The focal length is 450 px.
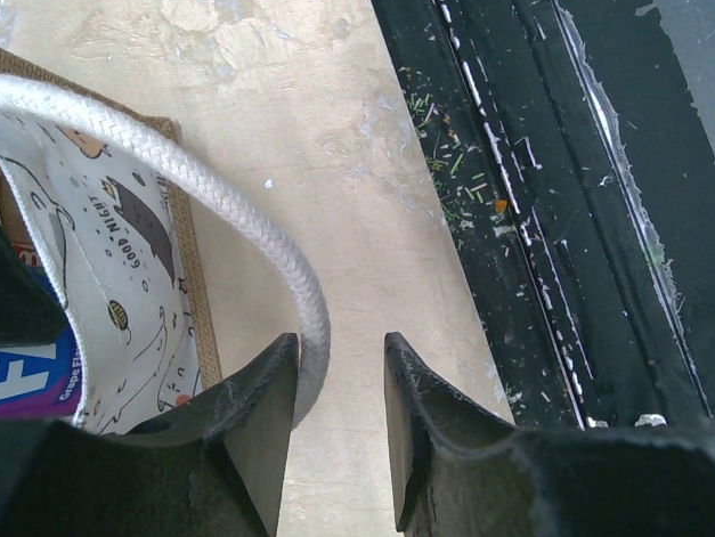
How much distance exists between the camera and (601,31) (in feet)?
0.819

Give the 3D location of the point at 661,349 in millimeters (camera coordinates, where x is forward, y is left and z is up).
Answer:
(240, -169, -45)

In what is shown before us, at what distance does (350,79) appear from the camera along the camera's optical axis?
0.277 metres

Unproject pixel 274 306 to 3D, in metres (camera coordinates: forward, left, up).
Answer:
(0.276, 0.051, -0.023)

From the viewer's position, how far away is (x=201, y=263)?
0.933ft

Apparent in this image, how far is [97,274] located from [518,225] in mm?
220

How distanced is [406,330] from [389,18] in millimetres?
202

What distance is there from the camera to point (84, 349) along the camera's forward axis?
0.563 feet

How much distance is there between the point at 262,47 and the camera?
0.939 feet

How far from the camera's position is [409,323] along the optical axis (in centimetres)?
26.4

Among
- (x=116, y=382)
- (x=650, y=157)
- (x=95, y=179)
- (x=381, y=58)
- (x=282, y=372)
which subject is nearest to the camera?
(x=282, y=372)

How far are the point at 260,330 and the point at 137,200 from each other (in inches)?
4.04

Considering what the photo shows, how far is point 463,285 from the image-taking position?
0.261 metres

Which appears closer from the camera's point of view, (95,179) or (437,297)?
(95,179)

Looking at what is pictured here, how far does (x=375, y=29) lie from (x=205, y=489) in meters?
0.283

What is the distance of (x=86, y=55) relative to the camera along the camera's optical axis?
303mm

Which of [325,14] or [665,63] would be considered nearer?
[665,63]

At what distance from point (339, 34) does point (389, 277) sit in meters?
0.157

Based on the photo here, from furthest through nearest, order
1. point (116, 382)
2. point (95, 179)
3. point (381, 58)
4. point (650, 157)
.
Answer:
point (381, 58)
point (650, 157)
point (95, 179)
point (116, 382)

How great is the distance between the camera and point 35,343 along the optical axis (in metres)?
0.170

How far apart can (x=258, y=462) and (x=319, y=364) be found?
0.191 ft

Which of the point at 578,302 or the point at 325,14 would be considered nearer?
the point at 578,302

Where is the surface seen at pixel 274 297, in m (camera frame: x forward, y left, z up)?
(0.277, 0.052, -0.018)
